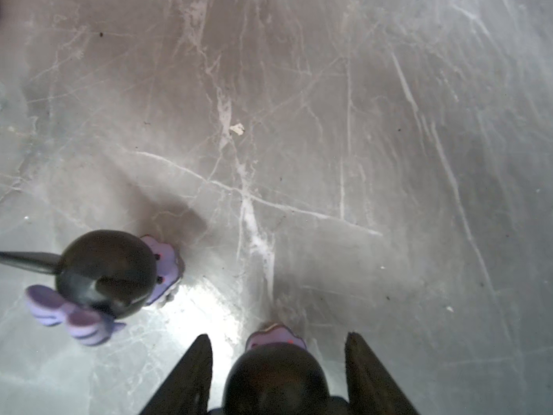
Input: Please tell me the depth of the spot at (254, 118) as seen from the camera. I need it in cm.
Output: roughly 14.2 centimetres
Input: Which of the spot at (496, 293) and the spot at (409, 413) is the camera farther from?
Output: the spot at (496, 293)
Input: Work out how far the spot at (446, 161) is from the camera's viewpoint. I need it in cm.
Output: roughly 13.4 centimetres
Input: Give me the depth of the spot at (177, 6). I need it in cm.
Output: roughly 15.0 centimetres
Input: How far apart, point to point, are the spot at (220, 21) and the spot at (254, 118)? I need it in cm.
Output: roughly 5.7 centimetres
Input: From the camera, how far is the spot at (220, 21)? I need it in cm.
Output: roughly 14.7 centimetres
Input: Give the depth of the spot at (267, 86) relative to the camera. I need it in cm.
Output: roughly 14.3 centimetres
